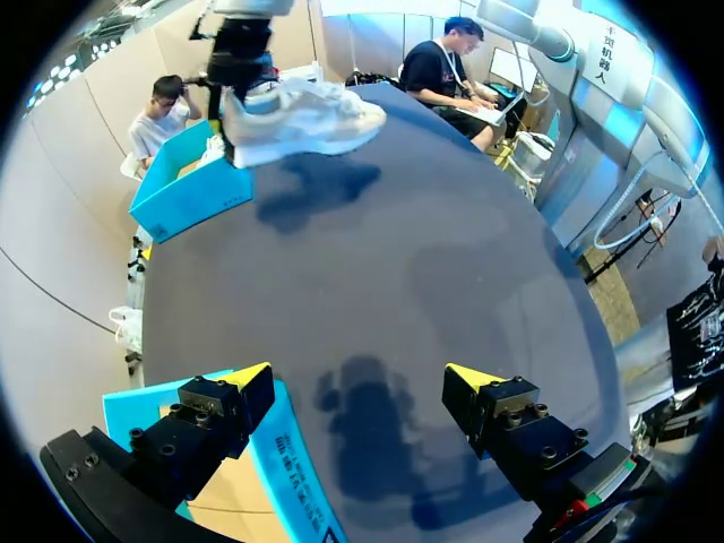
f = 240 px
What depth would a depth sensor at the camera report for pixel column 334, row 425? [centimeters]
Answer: 29.1cm.
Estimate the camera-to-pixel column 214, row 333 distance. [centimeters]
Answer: 36.0cm.
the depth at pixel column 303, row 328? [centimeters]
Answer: 36.1cm.
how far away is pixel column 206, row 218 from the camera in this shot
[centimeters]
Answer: 48.8cm.
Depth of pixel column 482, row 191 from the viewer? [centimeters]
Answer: 48.6cm.
